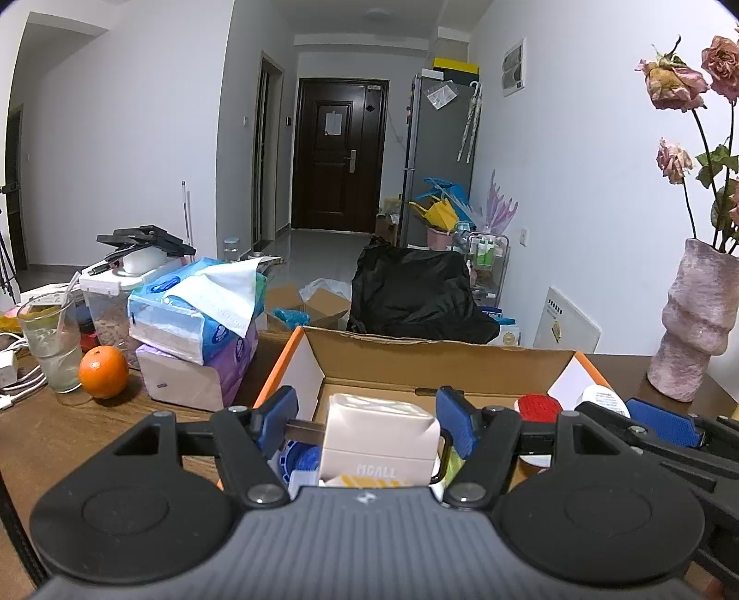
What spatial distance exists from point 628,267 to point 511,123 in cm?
137.0

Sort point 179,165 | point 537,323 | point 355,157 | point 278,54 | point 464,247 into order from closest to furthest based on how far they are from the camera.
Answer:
point 537,323
point 464,247
point 179,165
point 278,54
point 355,157

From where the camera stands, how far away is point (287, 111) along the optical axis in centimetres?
369.6

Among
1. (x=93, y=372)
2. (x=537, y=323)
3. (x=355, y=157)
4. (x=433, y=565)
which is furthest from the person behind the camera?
(x=355, y=157)

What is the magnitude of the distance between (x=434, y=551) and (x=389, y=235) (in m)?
3.950

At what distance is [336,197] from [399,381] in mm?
4369

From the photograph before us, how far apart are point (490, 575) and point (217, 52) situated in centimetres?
288.8

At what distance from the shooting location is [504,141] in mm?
1921

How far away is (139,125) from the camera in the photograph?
2030 mm

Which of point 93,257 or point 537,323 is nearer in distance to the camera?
point 537,323

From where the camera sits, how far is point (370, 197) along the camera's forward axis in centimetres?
443.3

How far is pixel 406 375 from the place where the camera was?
382mm

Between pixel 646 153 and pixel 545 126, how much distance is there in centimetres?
77.7

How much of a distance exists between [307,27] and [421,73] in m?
2.046

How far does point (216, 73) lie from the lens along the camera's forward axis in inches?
75.95

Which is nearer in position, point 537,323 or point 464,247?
point 537,323

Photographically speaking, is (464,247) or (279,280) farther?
(279,280)

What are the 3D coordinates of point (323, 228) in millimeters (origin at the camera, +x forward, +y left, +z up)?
(4607, 606, 1089)

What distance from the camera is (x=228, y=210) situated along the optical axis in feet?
8.628

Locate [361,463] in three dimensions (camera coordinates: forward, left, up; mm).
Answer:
(106, 2, -51)

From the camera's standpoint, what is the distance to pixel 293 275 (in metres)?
2.915

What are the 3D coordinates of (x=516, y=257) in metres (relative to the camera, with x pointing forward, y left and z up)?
(1.740, -0.804, 0.273)

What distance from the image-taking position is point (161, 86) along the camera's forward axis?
1.917m
